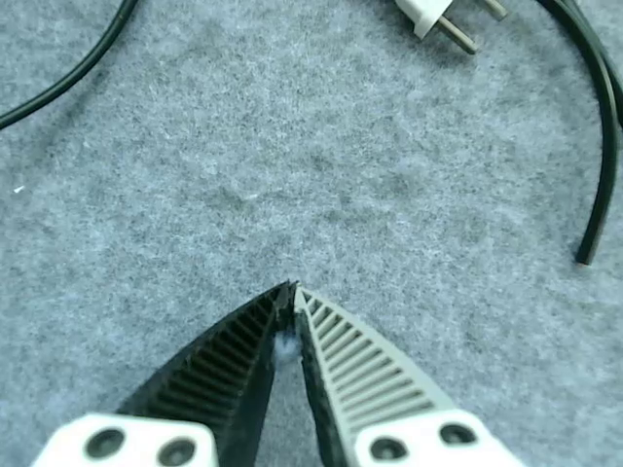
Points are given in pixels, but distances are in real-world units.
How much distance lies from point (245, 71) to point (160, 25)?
1.34 inches

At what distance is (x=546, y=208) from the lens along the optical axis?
0.481ft

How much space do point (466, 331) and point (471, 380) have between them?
0.63 inches

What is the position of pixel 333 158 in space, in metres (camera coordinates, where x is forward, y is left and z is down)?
(0.148, -0.008, -0.026)

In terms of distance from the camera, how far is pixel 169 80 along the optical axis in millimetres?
150

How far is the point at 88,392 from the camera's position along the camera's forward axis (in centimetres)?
14.3

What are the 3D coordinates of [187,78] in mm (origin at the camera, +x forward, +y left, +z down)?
(150, 42, -53)

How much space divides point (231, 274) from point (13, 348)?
7.5 cm

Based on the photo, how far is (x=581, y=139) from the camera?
149 millimetres

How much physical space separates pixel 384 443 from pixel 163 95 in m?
0.13

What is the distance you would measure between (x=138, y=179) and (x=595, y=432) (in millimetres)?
171

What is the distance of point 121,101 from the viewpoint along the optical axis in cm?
15.0

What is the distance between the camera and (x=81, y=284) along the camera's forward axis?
145 mm

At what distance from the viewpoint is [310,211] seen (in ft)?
0.48

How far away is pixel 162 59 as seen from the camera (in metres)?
0.15

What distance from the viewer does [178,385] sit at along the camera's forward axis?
3.51 inches

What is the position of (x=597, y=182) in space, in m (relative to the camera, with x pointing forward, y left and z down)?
(0.147, -0.095, -0.018)

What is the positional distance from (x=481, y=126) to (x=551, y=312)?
6.6 centimetres
